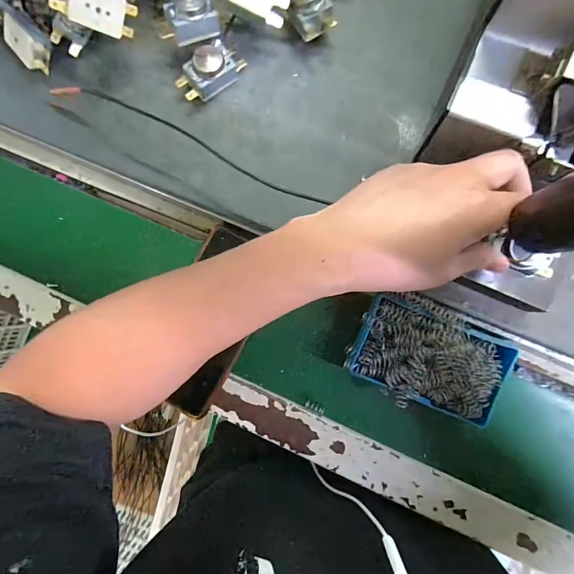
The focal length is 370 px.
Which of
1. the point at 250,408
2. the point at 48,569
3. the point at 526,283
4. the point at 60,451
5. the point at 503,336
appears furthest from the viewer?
the point at 250,408

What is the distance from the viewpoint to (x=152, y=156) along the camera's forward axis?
32.1cm

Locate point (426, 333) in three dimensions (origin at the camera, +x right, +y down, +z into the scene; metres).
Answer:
(0.108, 0.036, 0.290)

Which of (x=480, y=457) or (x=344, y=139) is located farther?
(x=480, y=457)

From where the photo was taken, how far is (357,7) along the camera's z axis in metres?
0.315

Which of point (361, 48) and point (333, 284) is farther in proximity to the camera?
point (361, 48)

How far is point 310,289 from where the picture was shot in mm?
215

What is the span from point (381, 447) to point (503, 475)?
6.73 inches

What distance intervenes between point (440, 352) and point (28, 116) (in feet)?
1.397

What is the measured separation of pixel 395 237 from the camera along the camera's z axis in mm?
202

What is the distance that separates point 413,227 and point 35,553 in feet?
0.780

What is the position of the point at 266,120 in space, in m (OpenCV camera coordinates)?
(-0.017, -0.143, 0.316)

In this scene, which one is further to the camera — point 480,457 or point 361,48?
point 480,457

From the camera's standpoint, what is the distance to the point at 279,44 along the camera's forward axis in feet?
1.041

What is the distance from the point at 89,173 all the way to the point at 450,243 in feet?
1.099

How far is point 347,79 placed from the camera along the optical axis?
0.310 m

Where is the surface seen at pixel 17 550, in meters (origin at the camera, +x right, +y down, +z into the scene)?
(-0.117, 0.115, 0.157)

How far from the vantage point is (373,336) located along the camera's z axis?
0.991 ft

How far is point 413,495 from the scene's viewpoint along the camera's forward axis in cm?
32.0

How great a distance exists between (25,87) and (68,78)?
0.043 meters

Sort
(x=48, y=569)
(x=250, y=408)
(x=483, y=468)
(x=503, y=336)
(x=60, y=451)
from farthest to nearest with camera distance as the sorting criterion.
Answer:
(x=483, y=468) → (x=250, y=408) → (x=503, y=336) → (x=60, y=451) → (x=48, y=569)

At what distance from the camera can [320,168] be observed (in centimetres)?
30.8

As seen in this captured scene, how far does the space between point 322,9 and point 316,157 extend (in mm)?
110
